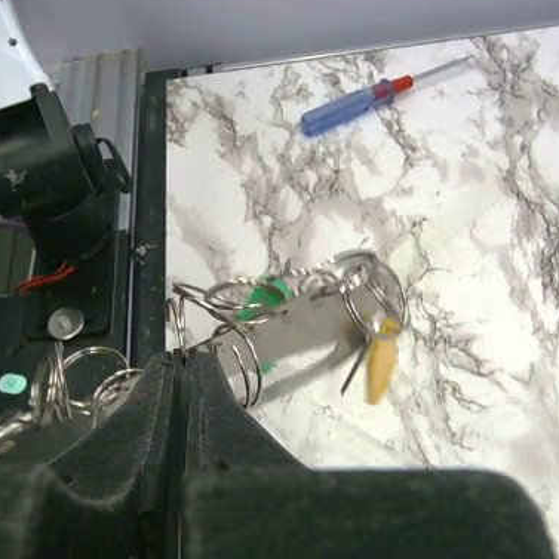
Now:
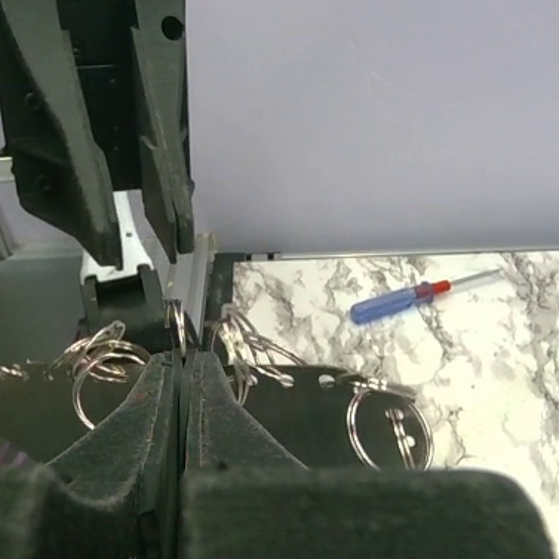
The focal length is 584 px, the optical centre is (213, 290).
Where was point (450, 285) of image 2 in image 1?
[412, 81]
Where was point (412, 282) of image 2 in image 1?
[370, 81]
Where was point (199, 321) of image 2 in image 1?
[130, 154]
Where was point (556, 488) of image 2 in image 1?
[526, 293]
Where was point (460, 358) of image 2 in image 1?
[424, 162]
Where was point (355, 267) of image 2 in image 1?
[304, 72]
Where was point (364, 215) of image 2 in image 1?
[312, 7]
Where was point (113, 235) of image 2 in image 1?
moved
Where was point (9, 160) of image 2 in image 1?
moved
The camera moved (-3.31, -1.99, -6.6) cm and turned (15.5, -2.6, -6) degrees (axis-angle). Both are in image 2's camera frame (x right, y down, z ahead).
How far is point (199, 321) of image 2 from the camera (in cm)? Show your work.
In image 1: (130, 154)
Lens distortion: small
With the camera's turn undone = (130, 154) rotated by (-15.5, 2.6, 6) degrees = (165, 308)
Shift in x = 165 - 199 = -34 px
Pixels from centre = 165 - 213 = -48 px
Depth = (focal length × move right - pixels from centre × move ahead) / shift = (584 × (-3.31) - (-48) × (-6.6)) / (-34) = (-1933.04 - 316.8) / (-34) = -2249.84 / (-34) = 66.2 cm
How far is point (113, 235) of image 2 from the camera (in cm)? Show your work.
In image 1: it moved, so can't triangulate
Estimated depth ≈ 17.1 cm
